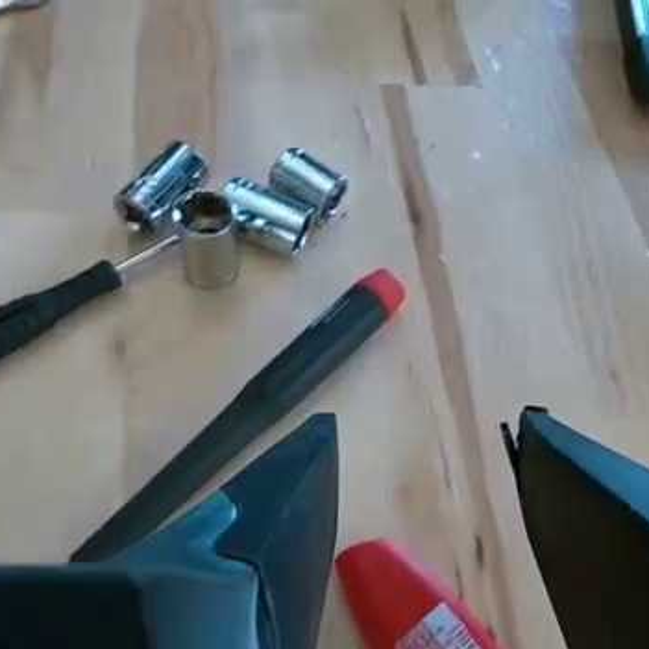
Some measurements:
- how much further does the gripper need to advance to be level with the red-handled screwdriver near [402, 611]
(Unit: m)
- Around 0.008 metres to go.
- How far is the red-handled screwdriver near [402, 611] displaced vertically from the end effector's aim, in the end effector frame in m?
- Offset is 0.050 metres down.
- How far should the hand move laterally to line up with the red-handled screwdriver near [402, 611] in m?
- Close to 0.005 metres to the left.
